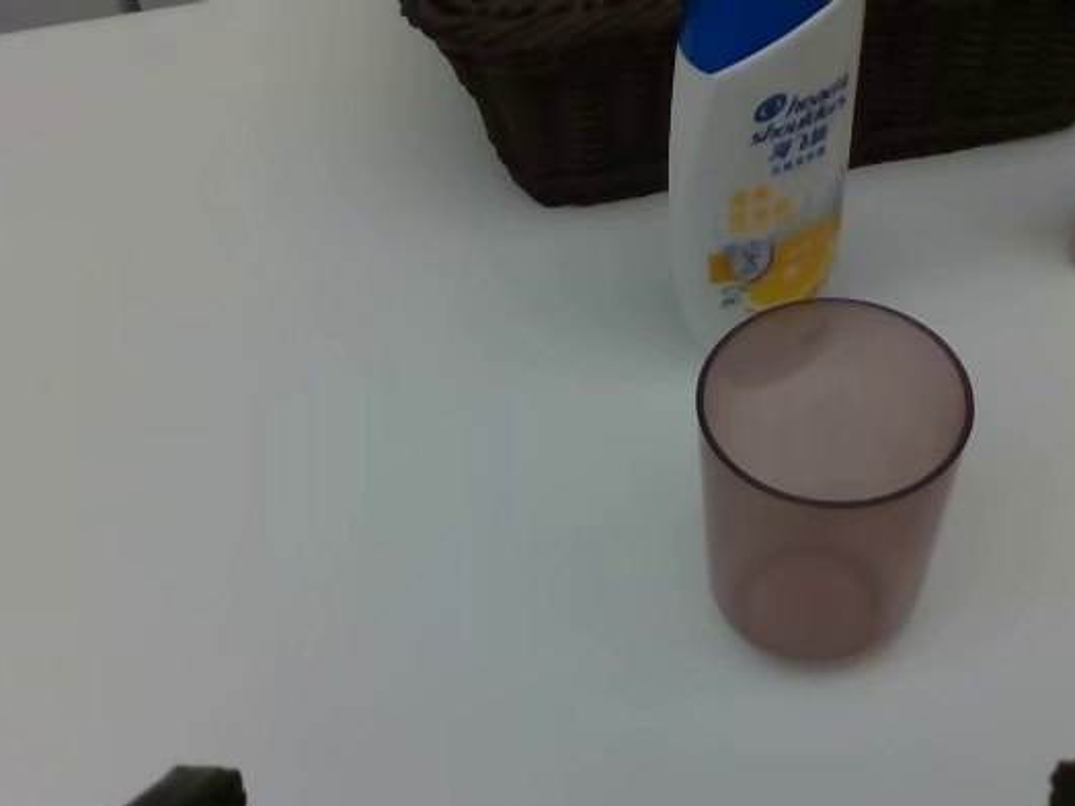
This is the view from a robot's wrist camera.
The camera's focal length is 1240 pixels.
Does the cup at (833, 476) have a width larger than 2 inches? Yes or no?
Yes.
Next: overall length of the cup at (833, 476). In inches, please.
4.3
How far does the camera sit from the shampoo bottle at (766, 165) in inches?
14.6
